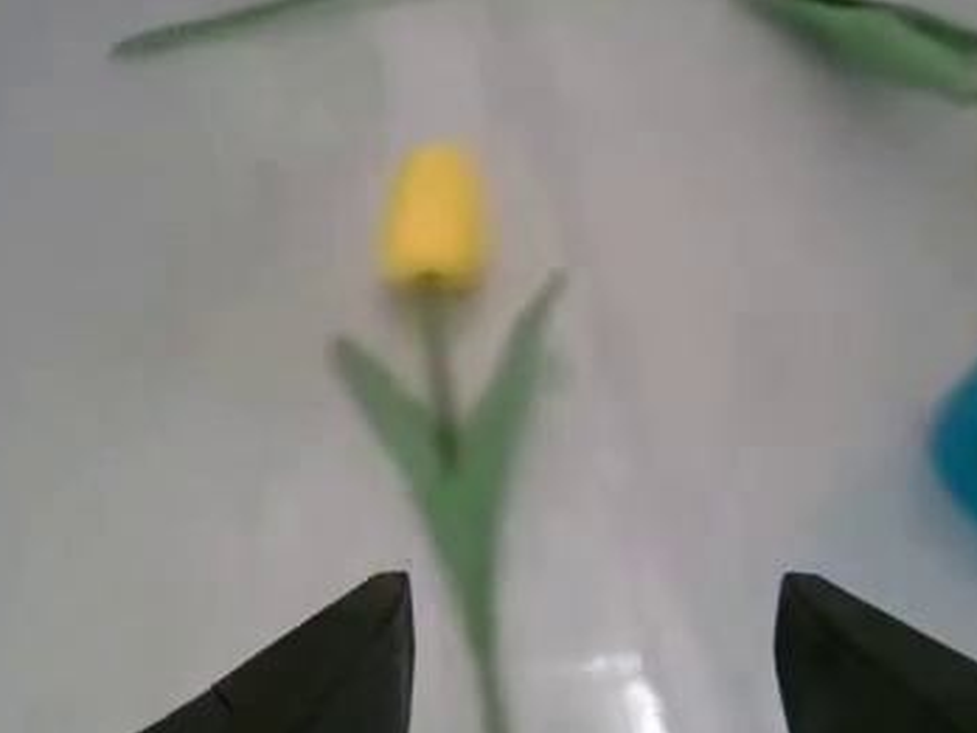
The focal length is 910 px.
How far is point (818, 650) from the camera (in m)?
0.092
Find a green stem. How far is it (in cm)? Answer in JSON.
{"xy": [195, 32], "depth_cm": 35.2}
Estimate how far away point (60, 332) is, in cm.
29.0
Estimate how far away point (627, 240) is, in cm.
31.2
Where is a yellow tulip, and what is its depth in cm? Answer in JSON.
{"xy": [430, 245], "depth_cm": 27.5}
